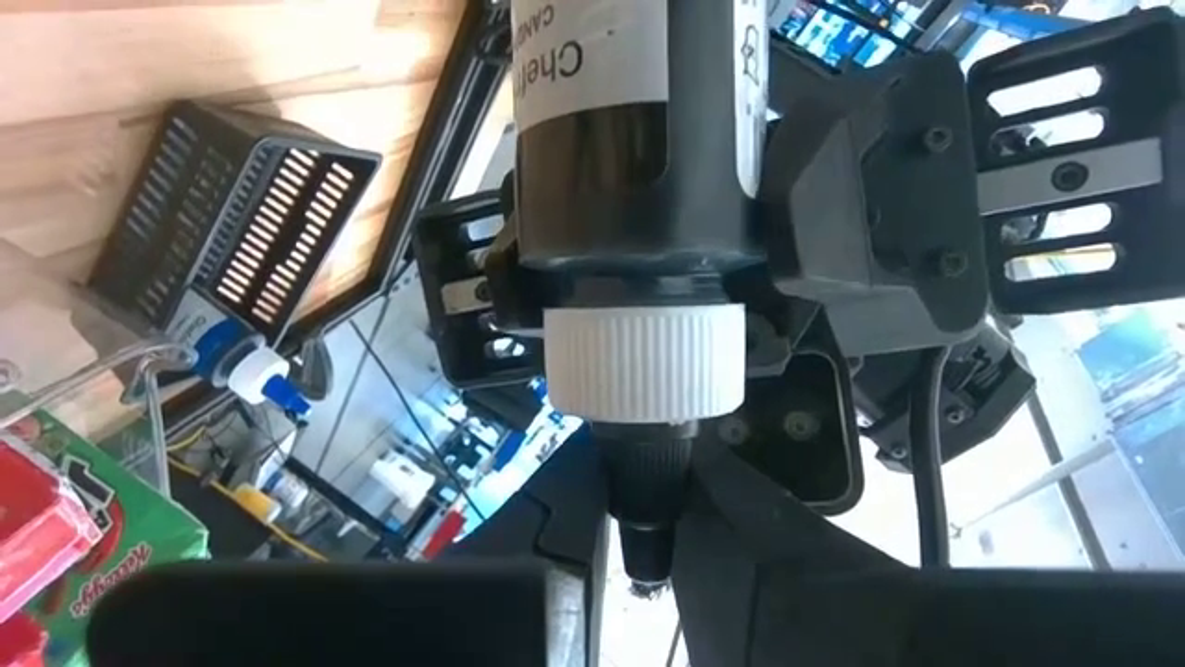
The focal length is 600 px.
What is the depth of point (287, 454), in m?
3.165
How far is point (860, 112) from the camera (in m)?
0.107
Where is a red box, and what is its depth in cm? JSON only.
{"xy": [50, 534], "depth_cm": 18.2}
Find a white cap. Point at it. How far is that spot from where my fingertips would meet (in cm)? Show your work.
Where the fingertips would meet: pixel (647, 440), depth ≈ 10.9 cm
White cap: pixel (643, 362), depth ≈ 8.5 cm
Forward = object depth − fingertip depth = 8.5 − 10.9 = -2.4 cm
Right of the fingertips ≈ -0.3 cm
Down from the fingertips ≈ -1.5 cm
Total distance = √(forward² + right² + down²) = √((-2.4)² + (-0.3)² + (-1.5)²) = 2.8 cm
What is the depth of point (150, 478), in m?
0.312
